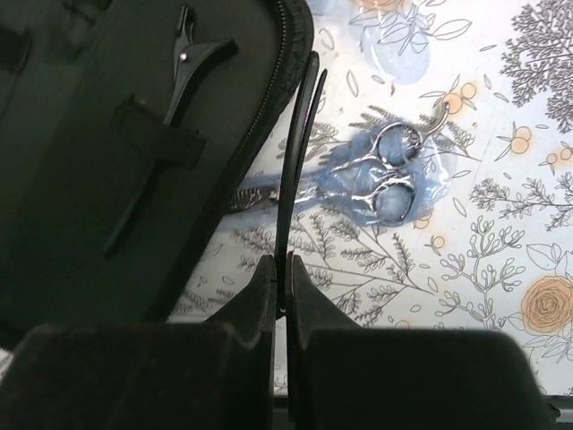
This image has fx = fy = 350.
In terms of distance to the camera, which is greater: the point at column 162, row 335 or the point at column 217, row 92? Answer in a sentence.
The point at column 217, row 92, it's more distant.

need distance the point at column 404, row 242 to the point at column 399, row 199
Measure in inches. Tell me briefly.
Roughly 1 inch.

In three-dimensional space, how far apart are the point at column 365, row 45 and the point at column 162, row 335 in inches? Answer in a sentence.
They're about 7 inches apart.

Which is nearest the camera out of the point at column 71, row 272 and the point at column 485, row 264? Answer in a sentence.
The point at column 71, row 272 is nearer the lens.

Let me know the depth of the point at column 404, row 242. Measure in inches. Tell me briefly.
Maybe 8 inches.

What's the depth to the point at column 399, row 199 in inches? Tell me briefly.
8 inches from the camera.

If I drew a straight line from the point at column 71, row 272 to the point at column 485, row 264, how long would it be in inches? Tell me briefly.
Around 9 inches.

